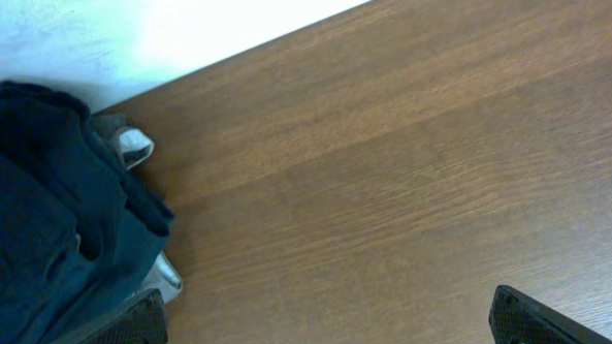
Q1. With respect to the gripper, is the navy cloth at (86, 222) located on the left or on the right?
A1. Left

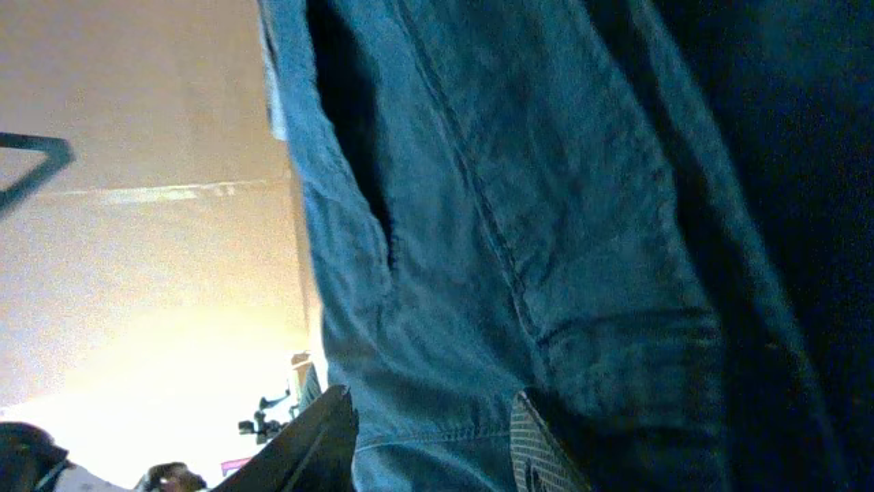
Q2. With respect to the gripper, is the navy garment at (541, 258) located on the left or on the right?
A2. Right

